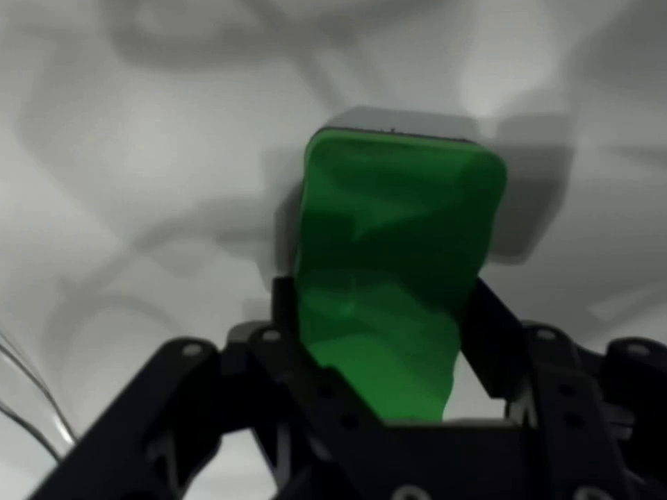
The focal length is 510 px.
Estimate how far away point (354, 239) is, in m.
0.148
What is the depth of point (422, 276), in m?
0.150
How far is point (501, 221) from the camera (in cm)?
16.7
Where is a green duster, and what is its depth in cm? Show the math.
Position in the image: (394, 221)
Edges: (294, 264), (473, 286)
Span in the image = √((473 − 294)² + (286 − 264)²) = 180 px
Real span ≈ 5.3 cm
Distance = focal length × real span / span in the image = 510 × 5.3 / 180 = 15.0 cm
